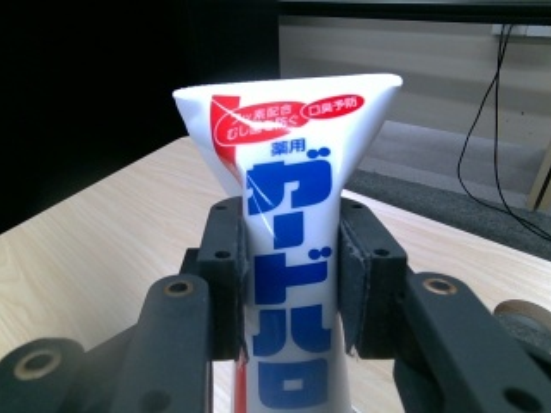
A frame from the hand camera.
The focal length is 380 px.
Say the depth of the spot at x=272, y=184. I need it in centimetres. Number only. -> 9
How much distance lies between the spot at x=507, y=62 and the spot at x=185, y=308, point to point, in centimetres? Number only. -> 139
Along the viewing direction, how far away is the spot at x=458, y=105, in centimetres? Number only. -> 133
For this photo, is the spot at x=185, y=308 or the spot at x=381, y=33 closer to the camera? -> spot at x=185, y=308
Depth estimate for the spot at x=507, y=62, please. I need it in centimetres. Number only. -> 117
